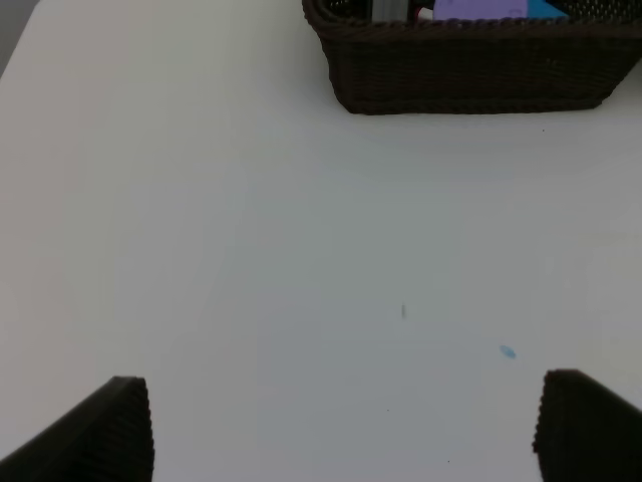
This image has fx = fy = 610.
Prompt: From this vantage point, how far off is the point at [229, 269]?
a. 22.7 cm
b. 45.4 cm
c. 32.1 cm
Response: b. 45.4 cm

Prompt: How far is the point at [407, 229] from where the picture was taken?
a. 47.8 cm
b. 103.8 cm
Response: a. 47.8 cm

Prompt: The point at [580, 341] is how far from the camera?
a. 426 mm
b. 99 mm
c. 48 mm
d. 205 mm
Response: a. 426 mm

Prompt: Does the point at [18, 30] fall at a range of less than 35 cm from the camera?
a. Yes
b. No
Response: b. No

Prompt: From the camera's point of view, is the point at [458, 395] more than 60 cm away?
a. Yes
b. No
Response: b. No

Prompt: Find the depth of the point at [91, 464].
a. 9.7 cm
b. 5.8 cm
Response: a. 9.7 cm

